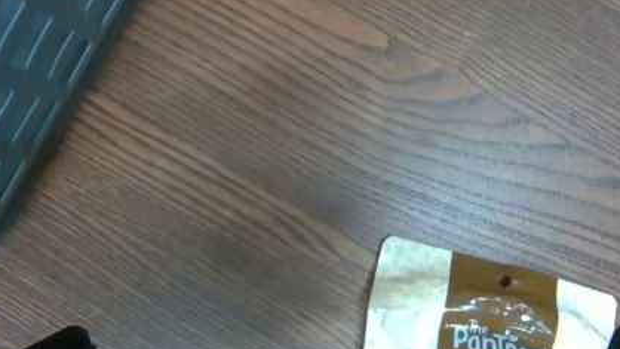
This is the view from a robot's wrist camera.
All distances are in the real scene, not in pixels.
Q: What's the as-the-crow-flies distance from the spot at 617,153 to the spot at 104,294?
A: 13.3 inches
Q: Less than 6 inches from the camera: is that where the spot at 561,211 is? (yes/no)
A: No
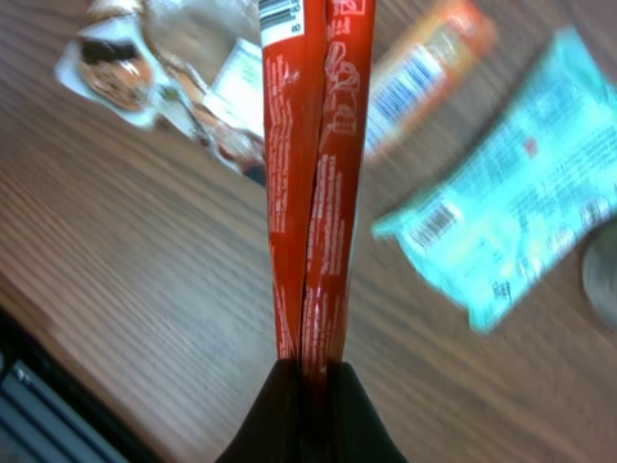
Q: What's the as-the-crow-flies distance from the spot at 510,138 to the spot at 169,59?
A: 6.9 inches
Q: Less than 10 inches from the camera: is that where the spot at 510,138 is? (yes/no)
A: Yes
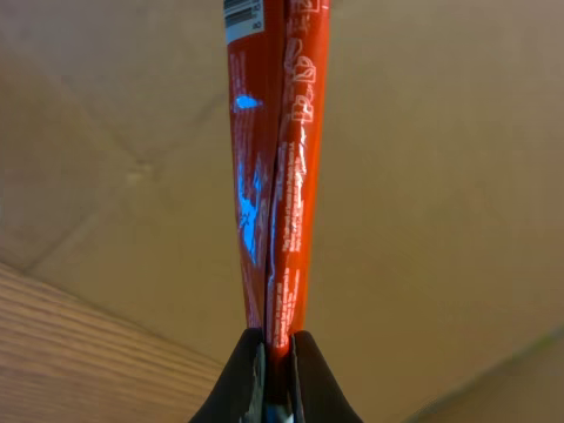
Q: What's the as-the-crow-flies distance from the spot at 214,341 to the spot at 17,122?
A: 10.4 inches
Q: Less than 6 inches from the camera: is that where the spot at 436,158 is? (yes/no)
A: No
